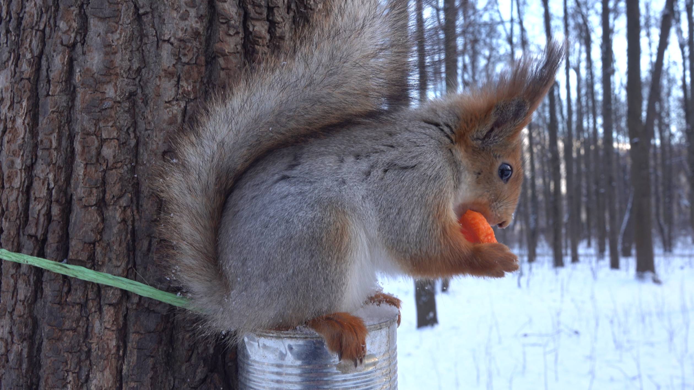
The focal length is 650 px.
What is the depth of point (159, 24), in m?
0.329
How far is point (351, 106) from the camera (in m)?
0.353
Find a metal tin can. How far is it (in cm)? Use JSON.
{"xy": [317, 361], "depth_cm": 30.5}
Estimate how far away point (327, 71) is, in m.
0.336
